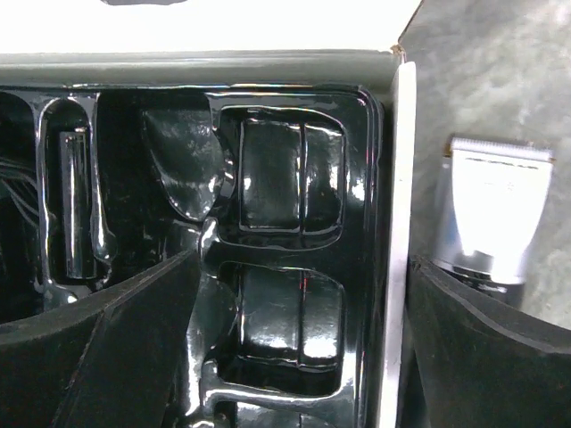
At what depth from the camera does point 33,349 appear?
6.6 cm

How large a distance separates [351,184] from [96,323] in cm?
8.7

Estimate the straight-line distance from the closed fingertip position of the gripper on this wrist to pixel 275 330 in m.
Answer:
0.030

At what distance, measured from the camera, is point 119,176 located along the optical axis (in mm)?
170

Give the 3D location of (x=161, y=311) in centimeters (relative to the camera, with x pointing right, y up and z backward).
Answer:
(-3.6, -2.8, -11.6)

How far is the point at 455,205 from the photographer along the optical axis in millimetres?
153

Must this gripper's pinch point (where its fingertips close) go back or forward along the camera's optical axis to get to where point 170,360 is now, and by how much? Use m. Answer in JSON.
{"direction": "back", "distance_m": 0.026}

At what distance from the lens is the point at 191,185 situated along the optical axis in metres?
0.173

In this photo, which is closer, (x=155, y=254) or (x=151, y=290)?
(x=151, y=290)

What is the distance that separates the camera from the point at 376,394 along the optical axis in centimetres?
13.5

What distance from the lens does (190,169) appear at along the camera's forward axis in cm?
17.2

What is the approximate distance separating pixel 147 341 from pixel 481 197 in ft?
0.430

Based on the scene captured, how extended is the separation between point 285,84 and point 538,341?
0.111m

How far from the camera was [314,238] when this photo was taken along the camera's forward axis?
0.472 feet

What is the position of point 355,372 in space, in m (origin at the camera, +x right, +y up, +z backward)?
(0.025, -0.056, -0.136)

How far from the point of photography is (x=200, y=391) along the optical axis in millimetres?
150

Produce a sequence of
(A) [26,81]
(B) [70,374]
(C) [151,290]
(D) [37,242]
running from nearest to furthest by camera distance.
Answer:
(B) [70,374], (C) [151,290], (A) [26,81], (D) [37,242]

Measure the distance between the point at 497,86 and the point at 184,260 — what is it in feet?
0.518

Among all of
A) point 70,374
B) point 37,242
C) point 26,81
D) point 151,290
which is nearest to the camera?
point 70,374

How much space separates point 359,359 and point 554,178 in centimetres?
12.6

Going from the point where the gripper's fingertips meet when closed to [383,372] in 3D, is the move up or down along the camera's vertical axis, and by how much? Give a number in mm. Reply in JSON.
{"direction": "down", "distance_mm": 36}

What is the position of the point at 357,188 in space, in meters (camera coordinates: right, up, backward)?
(0.025, 0.009, -0.133)

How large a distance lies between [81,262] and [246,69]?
4.36 inches

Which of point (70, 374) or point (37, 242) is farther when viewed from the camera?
point (37, 242)

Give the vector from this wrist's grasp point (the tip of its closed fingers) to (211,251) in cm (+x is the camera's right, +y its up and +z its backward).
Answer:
(-3.3, 0.4, -0.2)

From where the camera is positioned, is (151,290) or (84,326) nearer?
(84,326)

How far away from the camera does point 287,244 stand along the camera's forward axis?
0.473 feet
